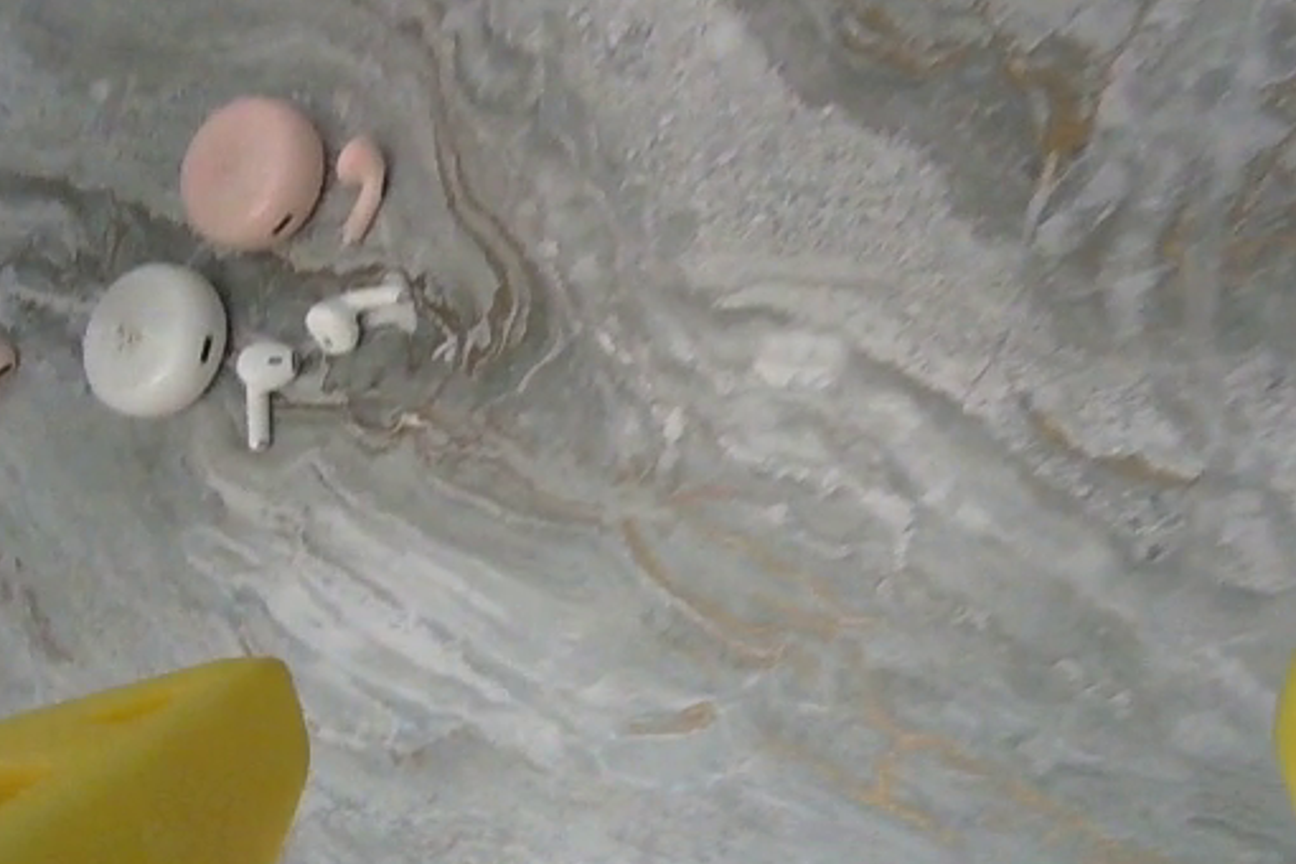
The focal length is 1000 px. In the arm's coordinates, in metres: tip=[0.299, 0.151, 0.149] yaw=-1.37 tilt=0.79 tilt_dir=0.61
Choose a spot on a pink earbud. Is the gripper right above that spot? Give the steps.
Pink earbud: pixel (362, 168)
Going straight down, the gripper lands at: (1026, 638)
Offset right in the picture ≈ -0.186 m
Offset up in the picture ≈ 0.138 m
Picture right, in the arm's axes = (cos(yaw), sin(yaw)) = (cos(-1.37), sin(-1.37)) = (0.199, -0.980)
Picture up, in the arm's axes = (-sin(yaw), cos(yaw)) = (0.980, 0.199)
Move = offset right × picture right + offset up × picture up = -0.186 × (0.199, -0.980) + 0.138 × (0.980, 0.199) = (0.098, 0.210) m
Goal = tip + move = (0.299, 0.151) + (0.098, 0.210) = (0.397, 0.361) m
Distance to move = √(0.098² + 0.210²) = 0.232 m
Lined up (within 0.02 m)? 0.232 ≥ 0.02, so no
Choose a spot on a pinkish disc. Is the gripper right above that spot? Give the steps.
Pinkish disc: pixel (255, 163)
Going straight down, the gripper lands at: (1026, 638)
Offset right in the picture ≈ -0.218 m
Offset up in the picture ≈ 0.140 m
Picture right, in the arm's axes = (cos(yaw), sin(yaw)) = (cos(-1.37), sin(-1.37)) = (0.199, -0.980)
Picture up, in the arm's axes = (-sin(yaw), cos(yaw)) = (0.980, 0.199)
Move = offset right × picture right + offset up × picture up = -0.218 × (0.199, -0.980) + 0.140 × (0.980, 0.199) = (0.094, 0.241) m
Goal = tip + move = (0.299, 0.151) + (0.094, 0.241) = (0.393, 0.392) m
Distance to move = √(0.094² + 0.241²) = 0.259 m
Lined up (within 0.02 m)? 0.259 ≥ 0.02, so no
